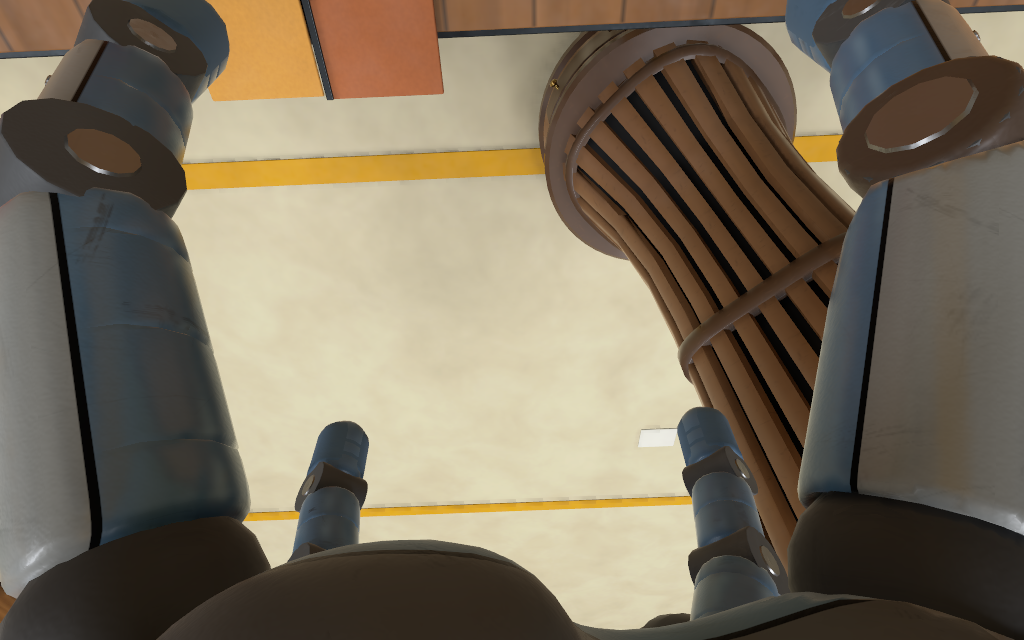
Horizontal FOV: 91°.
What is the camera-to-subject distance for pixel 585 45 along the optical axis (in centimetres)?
120.5

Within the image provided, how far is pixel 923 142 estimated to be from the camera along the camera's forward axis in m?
0.067

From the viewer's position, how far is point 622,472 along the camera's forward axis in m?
2.517

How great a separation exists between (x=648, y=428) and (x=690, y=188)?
1523 mm

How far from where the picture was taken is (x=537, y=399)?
2161 millimetres

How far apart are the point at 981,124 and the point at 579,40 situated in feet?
4.468

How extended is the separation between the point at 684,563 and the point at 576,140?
2.950m

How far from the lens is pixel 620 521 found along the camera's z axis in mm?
2819

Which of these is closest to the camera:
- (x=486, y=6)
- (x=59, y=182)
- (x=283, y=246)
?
(x=59, y=182)

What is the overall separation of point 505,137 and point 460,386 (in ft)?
3.465

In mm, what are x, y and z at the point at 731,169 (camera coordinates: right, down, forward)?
(421, -289, 961)

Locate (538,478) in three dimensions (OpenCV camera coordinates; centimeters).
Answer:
(13.4, 80.3, 253.7)

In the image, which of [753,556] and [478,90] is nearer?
[753,556]

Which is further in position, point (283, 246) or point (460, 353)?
point (460, 353)

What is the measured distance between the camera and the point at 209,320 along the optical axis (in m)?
1.852

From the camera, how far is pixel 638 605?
11.662 ft

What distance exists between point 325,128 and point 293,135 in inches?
3.83

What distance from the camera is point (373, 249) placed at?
1.674 m

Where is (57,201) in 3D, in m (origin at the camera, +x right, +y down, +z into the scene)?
(-0.058, -0.015, 0.064)

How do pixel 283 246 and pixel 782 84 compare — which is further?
pixel 283 246

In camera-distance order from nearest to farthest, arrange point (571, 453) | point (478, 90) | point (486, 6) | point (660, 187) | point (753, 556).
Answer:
point (753, 556) → point (486, 6) → point (660, 187) → point (478, 90) → point (571, 453)

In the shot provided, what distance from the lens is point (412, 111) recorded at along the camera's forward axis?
4.581 ft

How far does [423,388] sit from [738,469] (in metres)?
1.985
